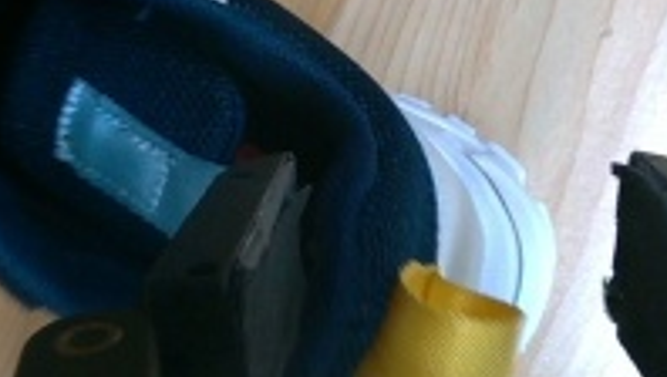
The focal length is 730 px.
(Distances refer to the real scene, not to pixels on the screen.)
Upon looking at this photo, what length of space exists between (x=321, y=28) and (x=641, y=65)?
91mm

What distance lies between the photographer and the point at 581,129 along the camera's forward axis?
20.1cm

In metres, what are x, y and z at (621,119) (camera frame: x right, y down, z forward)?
(0.081, -0.019, 0.198)

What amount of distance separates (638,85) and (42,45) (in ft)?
0.488

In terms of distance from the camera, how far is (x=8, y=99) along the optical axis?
0.507 ft

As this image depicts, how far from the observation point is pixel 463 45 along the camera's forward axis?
208 mm

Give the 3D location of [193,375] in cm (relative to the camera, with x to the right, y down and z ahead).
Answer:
(-1.5, 2.0, 8.0)

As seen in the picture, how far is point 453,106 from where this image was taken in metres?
0.208

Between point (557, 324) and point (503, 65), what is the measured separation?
7.5 cm

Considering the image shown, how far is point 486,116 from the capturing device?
0.676 ft

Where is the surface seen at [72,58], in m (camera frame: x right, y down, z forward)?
(-0.050, -0.025, 0.150)

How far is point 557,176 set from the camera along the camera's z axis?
20.2 centimetres

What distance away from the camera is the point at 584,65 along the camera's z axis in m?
0.201

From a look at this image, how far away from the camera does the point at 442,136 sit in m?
0.192

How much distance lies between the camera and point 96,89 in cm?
14.4
